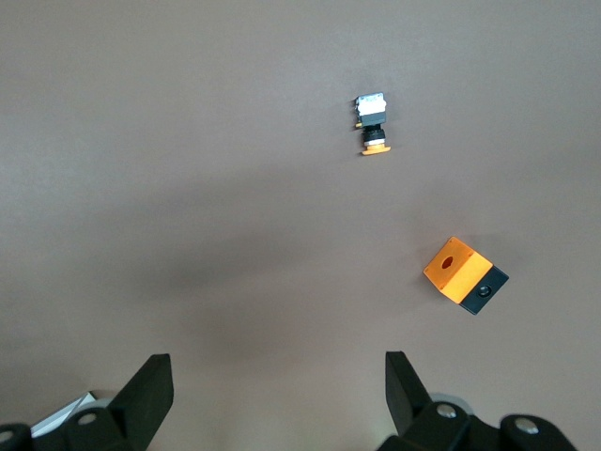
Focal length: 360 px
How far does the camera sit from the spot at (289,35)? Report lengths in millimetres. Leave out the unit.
474

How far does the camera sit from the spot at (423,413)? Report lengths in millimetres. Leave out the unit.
106

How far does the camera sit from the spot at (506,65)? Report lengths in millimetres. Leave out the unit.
488

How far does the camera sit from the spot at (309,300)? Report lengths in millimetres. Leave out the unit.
575

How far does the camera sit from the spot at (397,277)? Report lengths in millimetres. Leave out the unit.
567

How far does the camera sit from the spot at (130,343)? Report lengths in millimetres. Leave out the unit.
589

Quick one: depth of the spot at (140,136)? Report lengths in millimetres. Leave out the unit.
505

